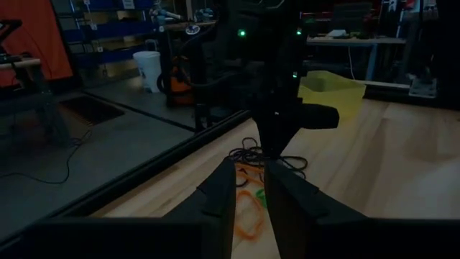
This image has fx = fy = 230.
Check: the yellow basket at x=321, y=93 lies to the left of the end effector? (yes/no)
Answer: No.
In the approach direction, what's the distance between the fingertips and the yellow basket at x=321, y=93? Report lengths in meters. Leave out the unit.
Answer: 0.405
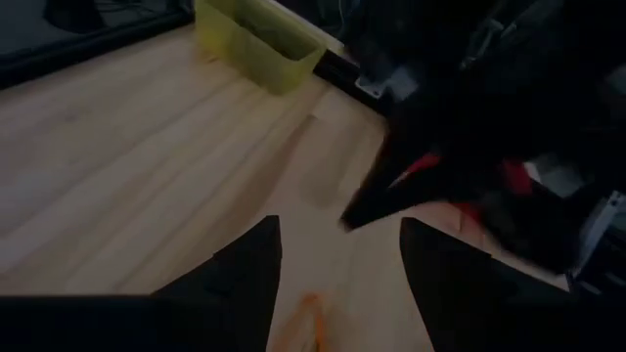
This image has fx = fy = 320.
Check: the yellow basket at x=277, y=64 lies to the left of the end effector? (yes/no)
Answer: Yes.
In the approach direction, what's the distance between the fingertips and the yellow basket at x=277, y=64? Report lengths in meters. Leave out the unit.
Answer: 0.377
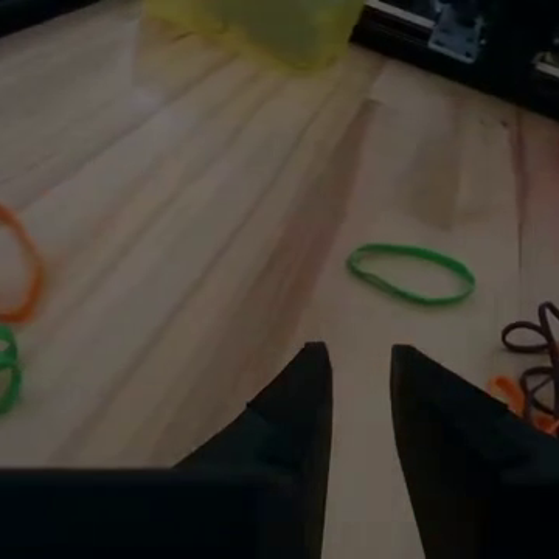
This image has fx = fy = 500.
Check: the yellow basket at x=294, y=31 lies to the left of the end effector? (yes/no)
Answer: Yes.
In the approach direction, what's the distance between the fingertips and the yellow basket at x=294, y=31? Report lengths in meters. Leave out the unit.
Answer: 0.354
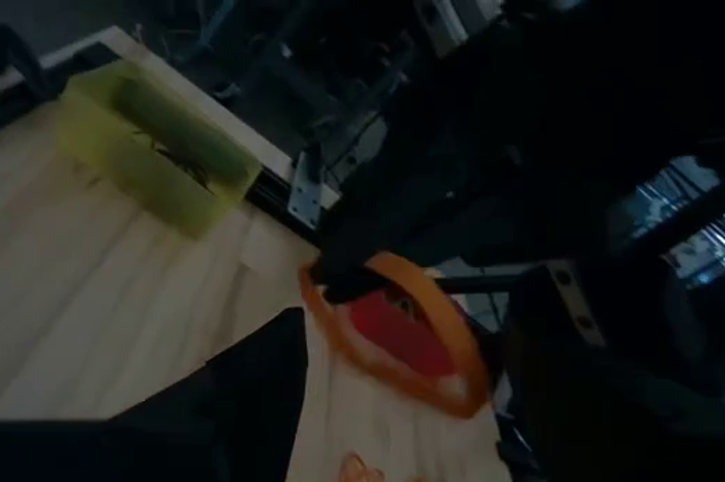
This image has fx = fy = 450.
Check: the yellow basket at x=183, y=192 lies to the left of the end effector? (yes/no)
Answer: Yes.
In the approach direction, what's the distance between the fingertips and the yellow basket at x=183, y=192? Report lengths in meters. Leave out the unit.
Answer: 0.348
